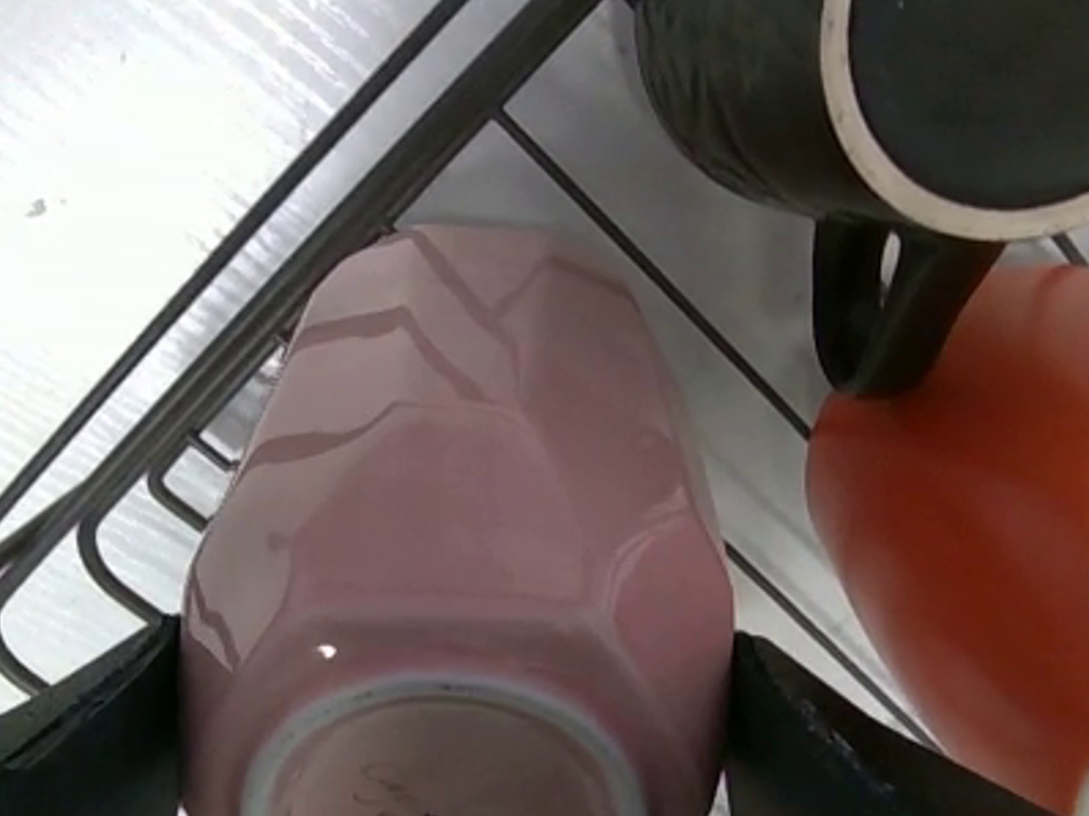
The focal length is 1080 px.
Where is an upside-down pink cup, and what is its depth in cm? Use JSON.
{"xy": [458, 606], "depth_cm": 11.3}
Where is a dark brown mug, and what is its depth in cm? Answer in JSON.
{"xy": [948, 28], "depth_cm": 11.4}
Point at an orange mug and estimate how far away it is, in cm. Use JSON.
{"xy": [1084, 551], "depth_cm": 14.6}
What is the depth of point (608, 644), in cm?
11.5
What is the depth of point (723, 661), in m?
0.131
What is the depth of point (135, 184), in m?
0.219
